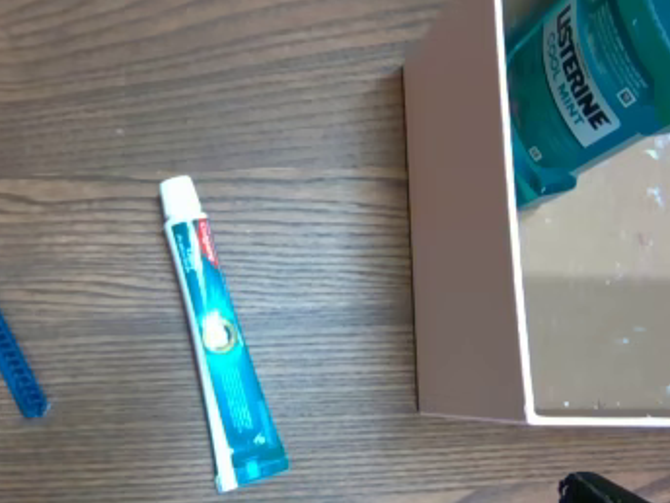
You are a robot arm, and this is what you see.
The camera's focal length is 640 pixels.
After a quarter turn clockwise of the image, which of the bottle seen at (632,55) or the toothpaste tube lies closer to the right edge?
The bottle.

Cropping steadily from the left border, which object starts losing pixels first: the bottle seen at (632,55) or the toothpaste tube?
The toothpaste tube.

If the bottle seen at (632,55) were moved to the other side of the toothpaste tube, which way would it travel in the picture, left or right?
Left.

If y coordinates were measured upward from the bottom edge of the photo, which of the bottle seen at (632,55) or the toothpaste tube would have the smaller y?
The toothpaste tube.

